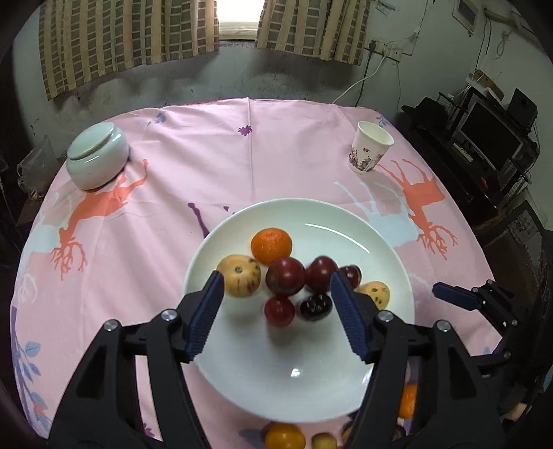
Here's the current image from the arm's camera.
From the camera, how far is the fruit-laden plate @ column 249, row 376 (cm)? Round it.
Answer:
16 cm.
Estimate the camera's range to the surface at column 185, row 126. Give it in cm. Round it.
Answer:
40 cm.
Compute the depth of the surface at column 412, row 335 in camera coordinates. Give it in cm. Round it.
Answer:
6 cm.
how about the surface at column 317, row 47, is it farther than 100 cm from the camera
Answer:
No.
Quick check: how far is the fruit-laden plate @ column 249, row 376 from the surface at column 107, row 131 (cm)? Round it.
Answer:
42 cm.
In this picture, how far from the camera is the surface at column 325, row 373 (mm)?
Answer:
174 mm.
